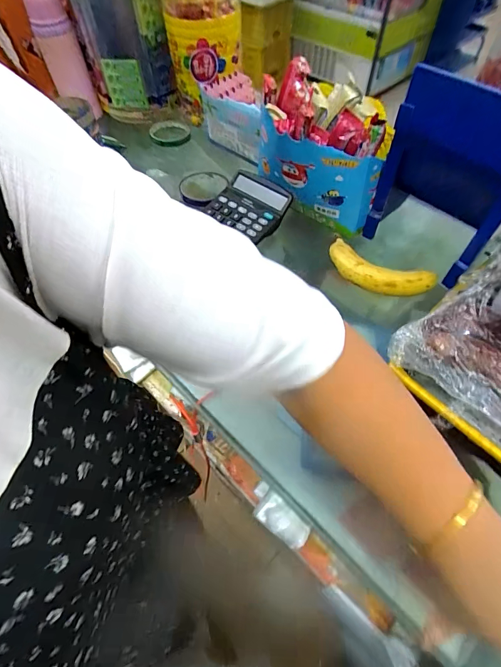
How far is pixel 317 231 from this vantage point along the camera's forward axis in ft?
1.967

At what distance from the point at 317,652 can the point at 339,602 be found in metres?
0.617

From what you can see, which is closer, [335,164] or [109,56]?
[335,164]

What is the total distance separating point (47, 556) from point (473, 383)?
0.369 m

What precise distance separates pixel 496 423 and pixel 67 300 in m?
0.380

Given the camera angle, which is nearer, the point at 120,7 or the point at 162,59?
the point at 120,7

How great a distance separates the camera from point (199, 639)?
64.0 cm

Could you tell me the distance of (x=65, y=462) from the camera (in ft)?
0.625

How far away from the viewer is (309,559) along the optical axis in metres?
0.615

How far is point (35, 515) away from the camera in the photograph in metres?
0.182

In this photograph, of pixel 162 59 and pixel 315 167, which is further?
pixel 162 59

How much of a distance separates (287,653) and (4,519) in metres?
1.202

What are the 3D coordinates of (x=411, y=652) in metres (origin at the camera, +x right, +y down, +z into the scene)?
(0.217, 0.429, 0.479)

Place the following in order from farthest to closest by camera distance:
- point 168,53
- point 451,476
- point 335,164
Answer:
1. point 168,53
2. point 335,164
3. point 451,476

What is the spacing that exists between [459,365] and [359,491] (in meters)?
0.259

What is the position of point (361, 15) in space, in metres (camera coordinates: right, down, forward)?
(0.679, -1.946, 2.178)

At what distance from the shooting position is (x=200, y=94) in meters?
0.662

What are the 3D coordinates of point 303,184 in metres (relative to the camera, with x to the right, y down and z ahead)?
(0.078, -0.220, 0.528)

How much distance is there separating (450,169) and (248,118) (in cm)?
34.1

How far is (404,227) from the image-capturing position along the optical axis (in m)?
0.736

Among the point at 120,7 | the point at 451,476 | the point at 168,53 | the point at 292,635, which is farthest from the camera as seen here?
the point at 292,635

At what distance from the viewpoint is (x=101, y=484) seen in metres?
0.213

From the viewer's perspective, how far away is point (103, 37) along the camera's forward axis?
0.644 metres
